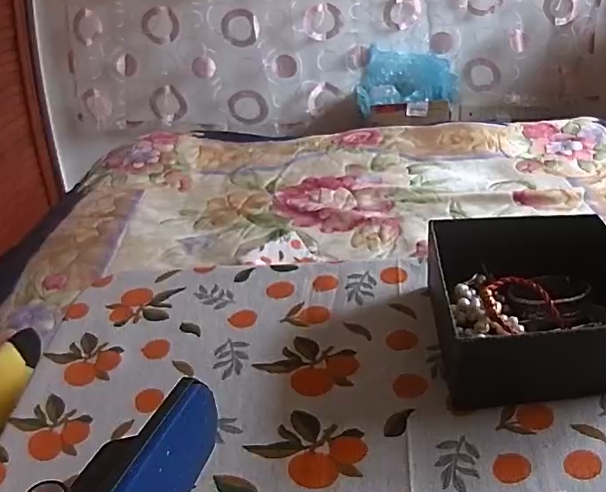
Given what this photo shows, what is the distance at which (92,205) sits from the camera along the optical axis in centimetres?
117.3

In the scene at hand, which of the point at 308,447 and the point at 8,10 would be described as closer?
the point at 308,447

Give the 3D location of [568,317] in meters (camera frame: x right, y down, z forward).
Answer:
(0.176, 0.050, 0.334)

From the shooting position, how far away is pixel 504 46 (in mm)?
1963

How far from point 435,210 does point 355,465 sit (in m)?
0.878

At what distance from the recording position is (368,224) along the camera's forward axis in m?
1.069

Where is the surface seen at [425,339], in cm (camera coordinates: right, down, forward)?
(7.9, 6.3, 35.2)

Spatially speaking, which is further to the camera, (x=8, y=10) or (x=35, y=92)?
(x=35, y=92)

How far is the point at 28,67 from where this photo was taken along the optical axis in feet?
3.763

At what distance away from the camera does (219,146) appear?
1459mm

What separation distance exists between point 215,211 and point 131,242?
23.3cm

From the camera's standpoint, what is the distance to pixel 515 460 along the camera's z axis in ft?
0.851

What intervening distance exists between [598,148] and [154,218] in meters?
1.122

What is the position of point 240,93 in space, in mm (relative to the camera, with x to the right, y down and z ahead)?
(-265, -595, 2117)

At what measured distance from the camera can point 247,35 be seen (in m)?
1.999

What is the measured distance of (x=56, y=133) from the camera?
2.196 metres

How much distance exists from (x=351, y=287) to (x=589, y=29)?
2.060 meters

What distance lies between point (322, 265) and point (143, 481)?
355mm

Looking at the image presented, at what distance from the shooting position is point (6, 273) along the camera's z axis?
0.912 meters

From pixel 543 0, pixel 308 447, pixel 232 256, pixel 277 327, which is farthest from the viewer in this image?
pixel 543 0

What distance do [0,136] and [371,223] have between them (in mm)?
831

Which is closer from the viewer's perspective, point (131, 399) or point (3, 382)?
point (131, 399)

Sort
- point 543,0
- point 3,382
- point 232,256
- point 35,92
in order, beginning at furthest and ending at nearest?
point 543,0, point 35,92, point 232,256, point 3,382
